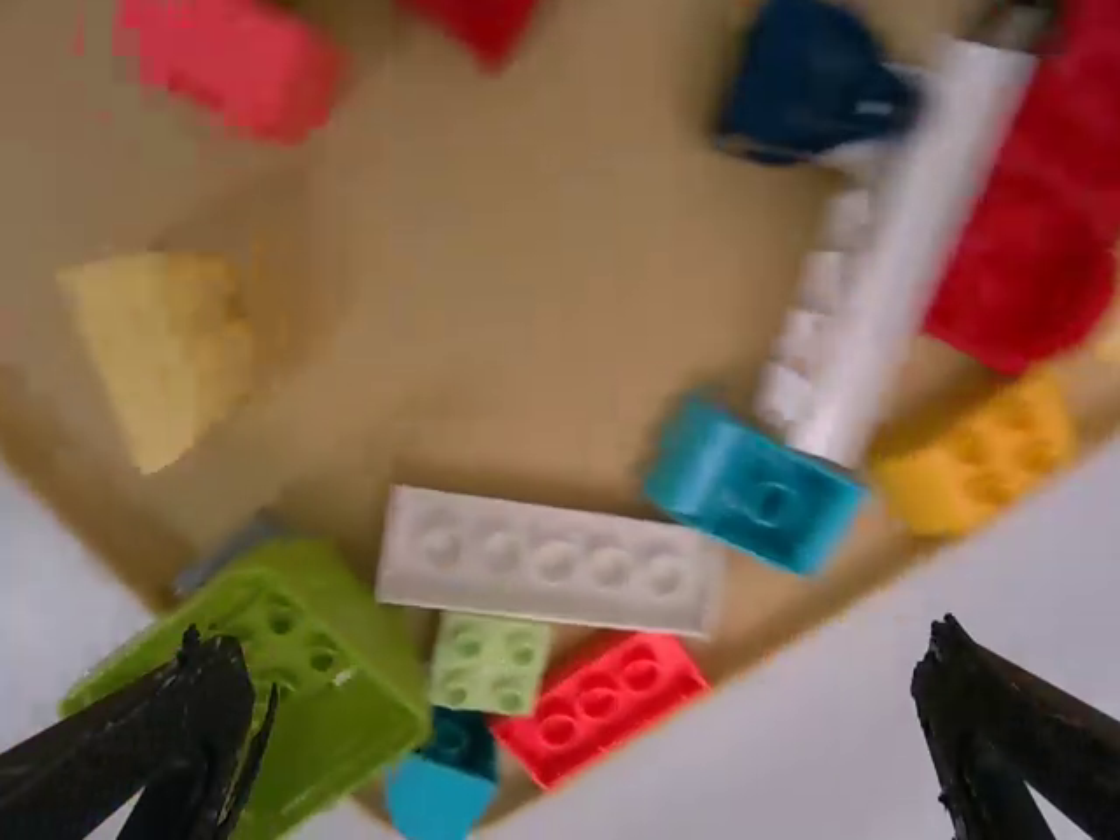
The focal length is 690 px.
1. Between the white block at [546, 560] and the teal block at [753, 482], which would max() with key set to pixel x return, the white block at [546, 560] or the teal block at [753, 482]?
the teal block
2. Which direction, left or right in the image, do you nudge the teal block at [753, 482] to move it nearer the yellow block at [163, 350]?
left
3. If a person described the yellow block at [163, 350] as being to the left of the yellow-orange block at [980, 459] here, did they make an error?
no
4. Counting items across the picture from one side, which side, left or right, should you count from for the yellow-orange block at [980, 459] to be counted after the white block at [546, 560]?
left
